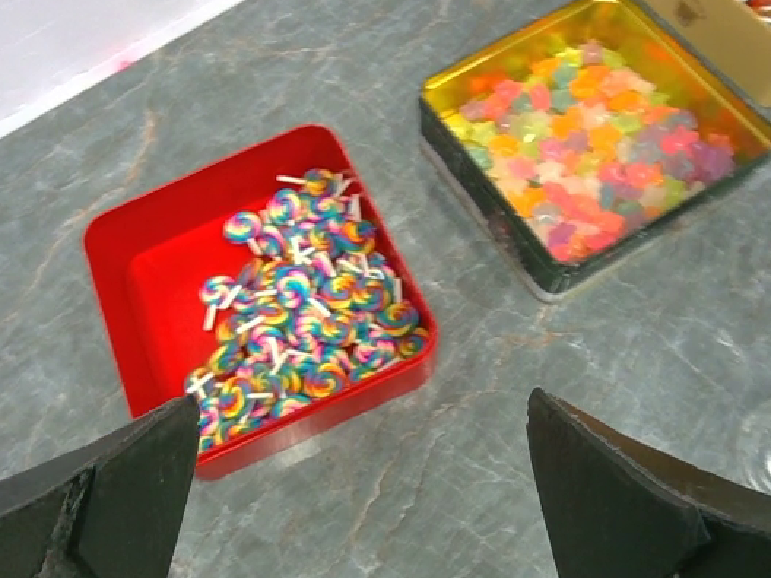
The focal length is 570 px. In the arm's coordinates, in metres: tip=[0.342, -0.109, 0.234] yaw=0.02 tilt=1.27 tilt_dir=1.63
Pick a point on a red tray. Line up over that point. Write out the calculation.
Red tray: at (152, 247)
Going straight down, the gripper lands at: (414, 500)
Gap right in the picture ~ -0.189 m
Gap up in the picture ~ 0.186 m
Picture right, in the arm's axes = (cos(yaw), sin(yaw)) = (cos(0.02), sin(0.02)) = (1.000, 0.020)
Picture up, in the arm's axes = (-sin(yaw), cos(yaw)) = (-0.020, 1.000)
Move = gap right * picture right + gap up * picture up = -0.189 * (1.000, 0.020) + 0.186 * (-0.020, 1.000) = (-0.193, 0.182) m
Goal = tip + move = (0.342, -0.109) + (-0.193, 0.182) = (0.149, 0.073) m
Distance to move = sqrt((-0.193)**2 + 0.182**2) = 0.265 m
Lined up to begin with (within 0.02 m)? 0.265 >= 0.02, so no
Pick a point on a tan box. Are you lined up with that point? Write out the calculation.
Tan box: at (707, 16)
Going straight down, the gripper lands at: (414, 500)
Gap right in the picture ~ 0.230 m
Gap up in the picture ~ 0.335 m
Picture right, in the arm's axes = (cos(yaw), sin(yaw)) = (cos(0.02), sin(0.02)) = (1.000, 0.020)
Picture up, in the arm's axes = (-sin(yaw), cos(yaw)) = (-0.020, 1.000)
Move = gap right * picture right + gap up * picture up = 0.230 * (1.000, 0.020) + 0.335 * (-0.020, 1.000) = (0.223, 0.340) m
Goal = tip + move = (0.342, -0.109) + (0.223, 0.340) = (0.565, 0.231) m
Distance to move = sqrt(0.223**2 + 0.340**2) = 0.407 m
Lined up (within 0.02 m)? 0.407 >= 0.02, so no
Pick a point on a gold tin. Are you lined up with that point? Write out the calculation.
Gold tin: at (608, 16)
Going straight down, the gripper lands at: (414, 500)
Gap right in the picture ~ 0.159 m
Gap up in the picture ~ 0.339 m
Picture right, in the arm's axes = (cos(yaw), sin(yaw)) = (cos(0.02), sin(0.02)) = (1.000, 0.020)
Picture up, in the arm's axes = (-sin(yaw), cos(yaw)) = (-0.020, 1.000)
Move = gap right * picture right + gap up * picture up = 0.159 * (1.000, 0.020) + 0.339 * (-0.020, 1.000) = (0.152, 0.342) m
Goal = tip + move = (0.342, -0.109) + (0.152, 0.342) = (0.494, 0.233) m
Distance to move = sqrt(0.152**2 + 0.342**2) = 0.374 m
Lined up (within 0.02 m)? 0.374 >= 0.02, so no
